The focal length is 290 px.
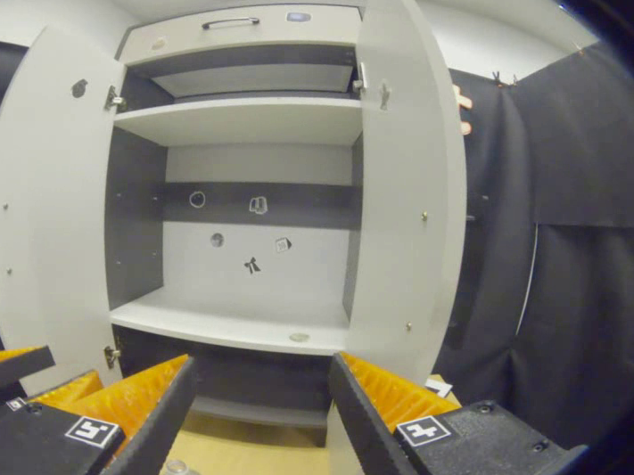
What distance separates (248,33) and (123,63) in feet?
0.909

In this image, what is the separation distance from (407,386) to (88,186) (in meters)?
0.560

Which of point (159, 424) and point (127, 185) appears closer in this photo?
point (159, 424)

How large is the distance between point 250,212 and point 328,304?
34.0cm

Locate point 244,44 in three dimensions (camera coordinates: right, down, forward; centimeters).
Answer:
(-10.9, -42.2, 41.2)

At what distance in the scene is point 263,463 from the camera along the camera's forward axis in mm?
417

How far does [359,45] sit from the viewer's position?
15.62 inches

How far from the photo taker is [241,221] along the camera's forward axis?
28.54 inches

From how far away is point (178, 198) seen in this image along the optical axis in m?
0.715

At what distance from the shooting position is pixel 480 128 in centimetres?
95.8

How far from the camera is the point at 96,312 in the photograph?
42.0 centimetres

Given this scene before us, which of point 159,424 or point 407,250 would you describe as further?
point 407,250

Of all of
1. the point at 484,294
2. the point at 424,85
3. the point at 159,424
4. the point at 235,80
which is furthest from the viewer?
the point at 484,294

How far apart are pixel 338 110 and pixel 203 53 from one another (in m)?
0.307

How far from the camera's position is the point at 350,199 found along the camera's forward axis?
72.1 cm

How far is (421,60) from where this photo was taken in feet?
0.620

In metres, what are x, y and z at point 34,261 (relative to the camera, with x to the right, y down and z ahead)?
(-0.422, 0.037, 0.270)

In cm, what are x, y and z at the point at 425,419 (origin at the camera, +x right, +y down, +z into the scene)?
(4.3, 6.9, 7.5)

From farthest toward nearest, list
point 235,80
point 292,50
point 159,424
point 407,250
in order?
point 235,80
point 292,50
point 407,250
point 159,424

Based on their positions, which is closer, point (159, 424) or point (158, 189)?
point (159, 424)

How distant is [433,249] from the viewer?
0.210 m

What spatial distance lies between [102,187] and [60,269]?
202 mm

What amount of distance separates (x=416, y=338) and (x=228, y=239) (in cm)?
60.9
